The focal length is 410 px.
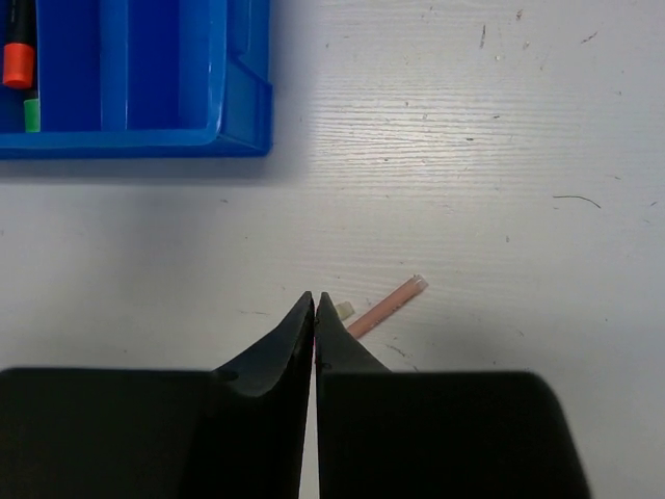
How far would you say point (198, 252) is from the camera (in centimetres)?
35.0

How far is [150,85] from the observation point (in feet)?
0.999

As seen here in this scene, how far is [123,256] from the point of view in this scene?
1.230 ft

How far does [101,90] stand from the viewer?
355 mm

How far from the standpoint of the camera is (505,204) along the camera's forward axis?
0.908 ft

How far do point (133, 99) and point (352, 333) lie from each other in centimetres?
23.5

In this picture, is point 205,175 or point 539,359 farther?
point 205,175

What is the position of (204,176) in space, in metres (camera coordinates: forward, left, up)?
(0.343, 0.109, 0.067)

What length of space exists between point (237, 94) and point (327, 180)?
0.089 metres

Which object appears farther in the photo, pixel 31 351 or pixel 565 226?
pixel 31 351

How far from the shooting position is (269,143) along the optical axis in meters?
0.317

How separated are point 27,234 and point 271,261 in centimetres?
27.3

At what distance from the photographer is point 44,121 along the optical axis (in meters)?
0.311

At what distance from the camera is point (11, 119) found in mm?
364

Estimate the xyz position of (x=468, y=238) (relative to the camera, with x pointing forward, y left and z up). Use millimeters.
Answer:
(286, -95, 12)

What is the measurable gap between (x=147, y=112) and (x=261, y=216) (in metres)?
0.115

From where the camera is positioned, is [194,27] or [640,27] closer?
[640,27]

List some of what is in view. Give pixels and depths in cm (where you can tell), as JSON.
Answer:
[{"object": "pink stick", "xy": [387, 306], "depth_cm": 30.3}, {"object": "pale-yellow stick", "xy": [342, 309]}]
